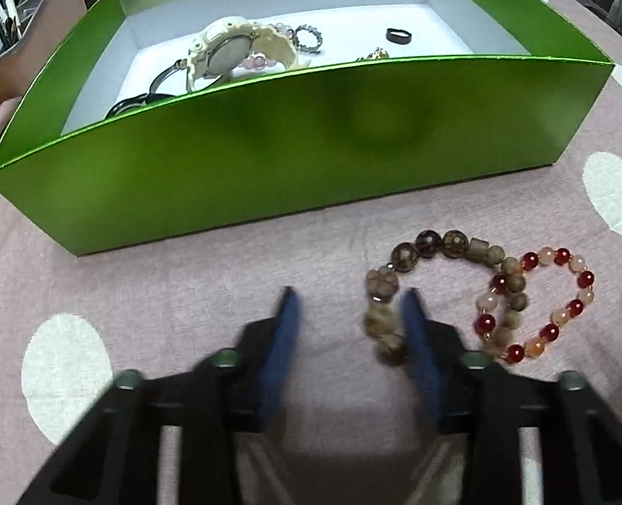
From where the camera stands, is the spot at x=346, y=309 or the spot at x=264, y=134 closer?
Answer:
spot at x=264, y=134
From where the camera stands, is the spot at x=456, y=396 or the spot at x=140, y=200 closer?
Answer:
spot at x=456, y=396
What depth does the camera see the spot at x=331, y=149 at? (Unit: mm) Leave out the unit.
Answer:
114
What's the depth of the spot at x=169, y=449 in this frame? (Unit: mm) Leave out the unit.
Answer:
110
